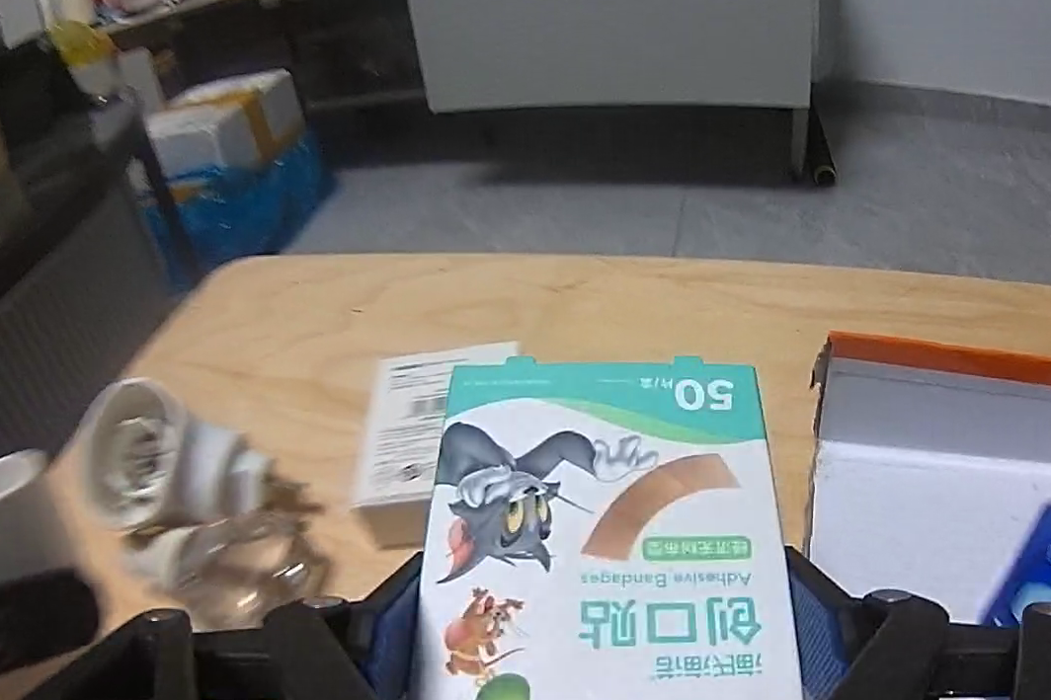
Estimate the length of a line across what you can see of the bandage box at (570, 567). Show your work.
True size ≈ 6.0 cm
Edges: (422, 562), (786, 575)
Apparent size = √((786 - 422)² + (575 - 562)²) = 364 px
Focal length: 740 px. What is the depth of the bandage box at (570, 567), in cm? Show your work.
Depth = focal length · true size / apparent size = 740 · 6.0 / 364 = 12.2 cm
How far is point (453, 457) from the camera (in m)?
0.132
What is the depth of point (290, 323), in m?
0.350
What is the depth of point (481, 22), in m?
0.963
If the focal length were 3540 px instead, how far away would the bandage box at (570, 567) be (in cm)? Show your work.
Depth = focal length · true size / apparent size = 3540 · 6.0 / 364 = 58.4 cm
